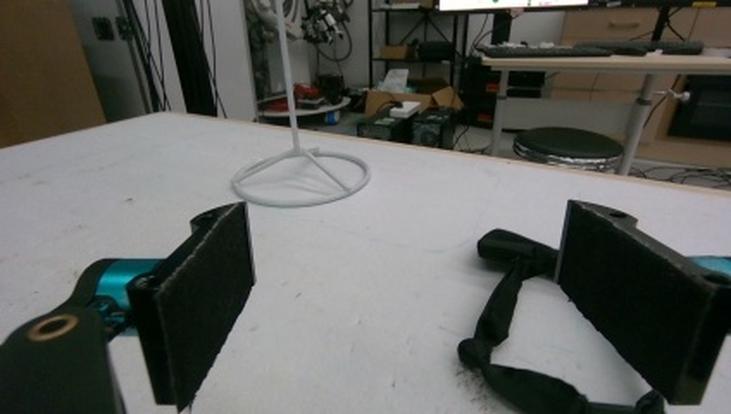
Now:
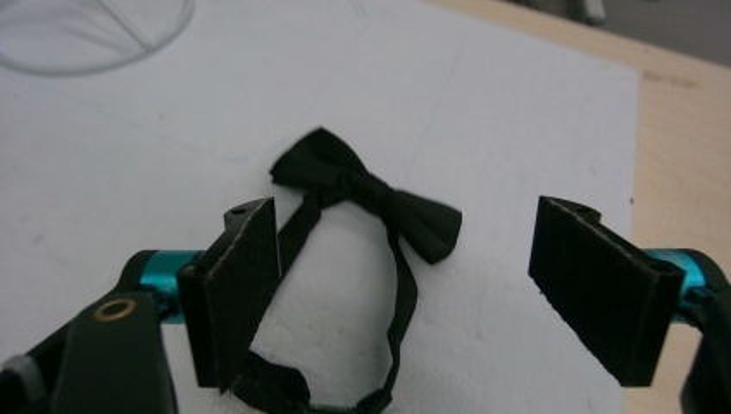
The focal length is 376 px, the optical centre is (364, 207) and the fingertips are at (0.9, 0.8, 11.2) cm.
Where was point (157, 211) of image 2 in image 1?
[384, 281]
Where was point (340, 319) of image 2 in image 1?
[574, 355]
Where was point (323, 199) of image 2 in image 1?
[521, 269]
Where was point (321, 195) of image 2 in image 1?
[521, 265]
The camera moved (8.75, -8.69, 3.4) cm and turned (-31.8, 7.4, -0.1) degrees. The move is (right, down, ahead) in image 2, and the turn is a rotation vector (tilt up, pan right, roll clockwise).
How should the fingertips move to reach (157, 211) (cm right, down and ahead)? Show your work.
Match in image 1: (384, 281)
Lens distortion: small
Corrected for the turn = (384, 281) rotated by (31.8, -7.4, 0.1) degrees = (334, 65)
Shift in x = 334 - 157 = 177 px
Pixels from centre = 334 - 364 = -30 px
Depth = (focal length * move right - pixels from centre * move ahead) / shift = (376 * 8.75 - (-30) * 3.4) / 177 = (3290 - (-102)) / 177 = 3392 / 177 = 19.2 cm
Right of the camera = (x - centre x) * depth / focal length = (157 - 364) * 19.2 / 376 = -10.6 cm
Down from the camera = (y - centre y) * depth / focal length = (211 - 207) * 19.2 / 376 = 0.2 cm
Offset = (right, down, depth) - fingertips = (-10.6, 0.2, 19.2) - (0.9, 0.8, 11.2) = (-11.5, -0.6, 8.0) cm
Would the fingertips close on that exact spot? no
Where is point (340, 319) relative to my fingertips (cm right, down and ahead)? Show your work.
Match in image 1: (574, 355)
Lens distortion: small
Corrected for the turn = (574, 355) rotated by (31.8, -7.4, 0.1) degrees = (505, 136)
Shift in y = 136 - 319 = -183 px
Pixels from centre = 136 - 207 = -71 px
Depth = (focal length * move down - pixels from centre * move ahead) / shift = (376 * (-8.69) - (-71) * 3.4) / (-183) = (-3267.44 - (-241.4)) / (-183) = -3026.04 / (-183) = 16.5 cm
Right of the camera = (x - centre x) * depth / focal length = (340 - 364) * 16.5 / 376 = -1.1 cm
Down from the camera = (y - centre y) * depth / focal length = (319 - 207) * 16.5 / 376 = 4.9 cm
Offset = (right, down, depth) - fingertips = (-1.1, 4.9, 16.5) - (0.9, 0.8, 11.2) = (-2.0, 4.1, 5.3) cm
Would the fingertips close on that exact spot? no
